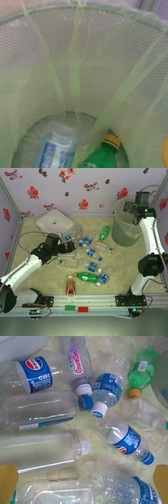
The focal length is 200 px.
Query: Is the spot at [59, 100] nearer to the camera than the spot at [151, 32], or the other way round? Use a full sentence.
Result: Of the spot at [59, 100] and the spot at [151, 32], the one nearer the lens is the spot at [151, 32].
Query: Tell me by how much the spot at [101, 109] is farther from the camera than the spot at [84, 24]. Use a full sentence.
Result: With the spot at [84, 24] set to zero depth, the spot at [101, 109] sits at 15.4 cm.
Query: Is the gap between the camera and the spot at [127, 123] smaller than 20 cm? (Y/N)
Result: N.
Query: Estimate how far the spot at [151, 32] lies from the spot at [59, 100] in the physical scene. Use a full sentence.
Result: The direct distance between the spot at [59, 100] and the spot at [151, 32] works out to 21.8 cm.
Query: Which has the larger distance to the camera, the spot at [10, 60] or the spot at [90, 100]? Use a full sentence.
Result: Comparing how far the spot at [10, 60] and the spot at [90, 100] are from the camera, the farther is the spot at [90, 100].
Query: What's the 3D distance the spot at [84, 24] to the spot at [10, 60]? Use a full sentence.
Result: Taking depth into account, the spot at [84, 24] and the spot at [10, 60] are 9.2 cm apart.
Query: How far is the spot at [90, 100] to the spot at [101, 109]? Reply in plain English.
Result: Straight-line distance, the spot at [90, 100] to the spot at [101, 109]: 2.4 cm.
